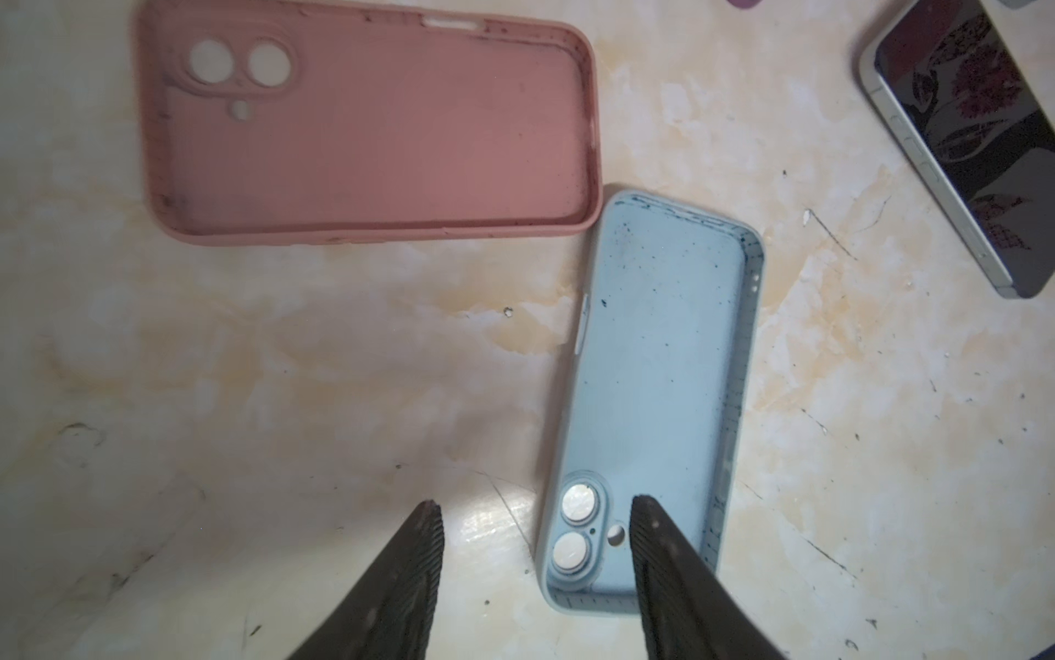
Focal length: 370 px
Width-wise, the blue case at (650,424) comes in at 73 mm.
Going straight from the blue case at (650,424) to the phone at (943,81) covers 207 mm.
